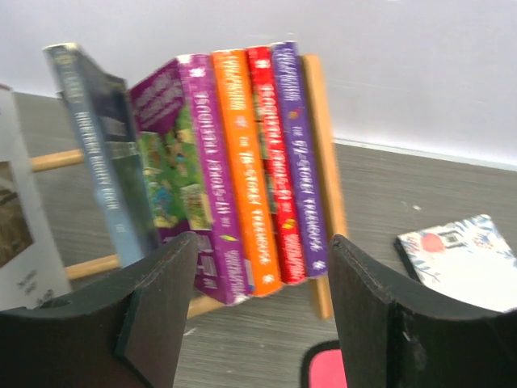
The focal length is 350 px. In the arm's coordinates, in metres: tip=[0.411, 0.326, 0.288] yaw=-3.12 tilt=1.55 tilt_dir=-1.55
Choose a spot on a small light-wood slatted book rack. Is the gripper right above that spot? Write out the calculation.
Small light-wood slatted book rack: pixel (56, 161)
Spot straight below the gripper: (249, 378)
Error right in the image ≈ -0.201 m
Error up in the image ≈ 0.167 m
Image right, in the arm's axes = (cos(yaw), sin(yaw)) = (cos(-3.12), sin(-3.12)) = (-1.000, -0.022)
Image up, in the arm's axes = (-sin(yaw), cos(yaw)) = (0.022, -1.000)
Move = error right × image right + error up × image up = -0.201 × (-1.000, -0.022) + 0.167 × (0.022, -1.000) = (0.205, -0.163) m
New position = tip + move = (0.411, 0.326) + (0.205, -0.163) = (0.616, 0.163) m
Length of the move = √(0.205² + (-0.163)²) = 0.262 m
Lined up (within 0.02 m)? 0.262 ≥ 0.02, so no
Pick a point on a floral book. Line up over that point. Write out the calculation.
Floral book: pixel (458, 258)
Spot straight below the gripper: (249, 378)
Error right in the image ≈ 0.255 m
Error up in the image ≈ 0.133 m
Image right, in the arm's axes = (cos(yaw), sin(yaw)) = (cos(-3.12), sin(-3.12)) = (-1.000, -0.022)
Image up, in the arm's axes = (-sin(yaw), cos(yaw)) = (0.022, -1.000)
Move = error right × image right + error up × image up = 0.255 × (-1.000, -0.022) + 0.133 × (0.022, -1.000) = (-0.252, -0.139) m
New position = tip + move = (0.411, 0.326) + (-0.252, -0.139) = (0.159, 0.187) m
Length of the move = √((-0.252)² + (-0.139)²) = 0.288 m
Lined up before moving (within 0.02 m)? 0.288 ≥ 0.02, so no
